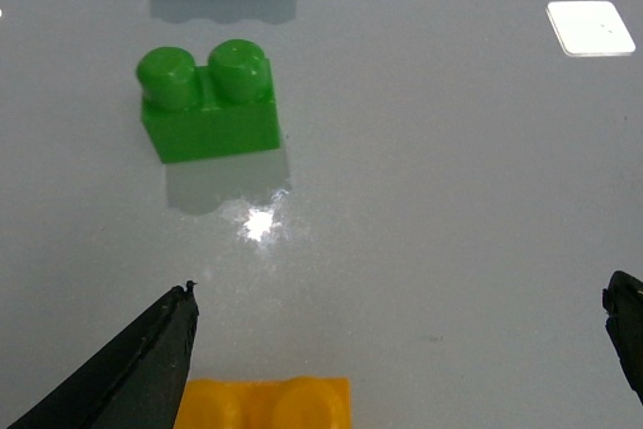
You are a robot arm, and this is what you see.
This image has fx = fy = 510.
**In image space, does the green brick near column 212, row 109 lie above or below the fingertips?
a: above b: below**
a: above

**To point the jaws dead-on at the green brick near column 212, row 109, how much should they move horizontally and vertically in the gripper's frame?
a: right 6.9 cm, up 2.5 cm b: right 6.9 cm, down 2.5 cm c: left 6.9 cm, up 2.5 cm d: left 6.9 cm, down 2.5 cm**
d: left 6.9 cm, down 2.5 cm

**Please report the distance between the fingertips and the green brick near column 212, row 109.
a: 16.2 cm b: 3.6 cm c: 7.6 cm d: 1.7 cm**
a: 16.2 cm

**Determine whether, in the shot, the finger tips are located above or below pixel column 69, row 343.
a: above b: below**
a: above

